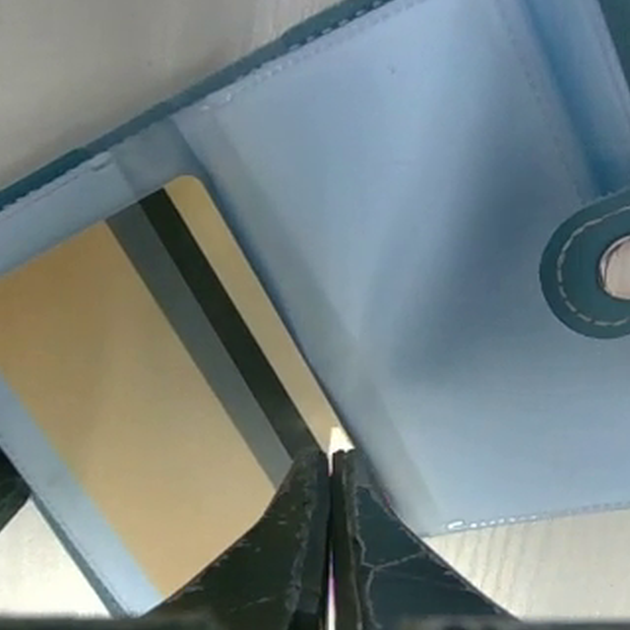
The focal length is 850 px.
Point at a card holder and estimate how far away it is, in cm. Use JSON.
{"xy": [420, 154], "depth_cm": 14.2}
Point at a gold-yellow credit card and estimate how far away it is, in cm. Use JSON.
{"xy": [130, 335], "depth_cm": 16.0}
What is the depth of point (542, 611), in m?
0.19
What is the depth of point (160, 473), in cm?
17.1
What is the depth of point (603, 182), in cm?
13.8
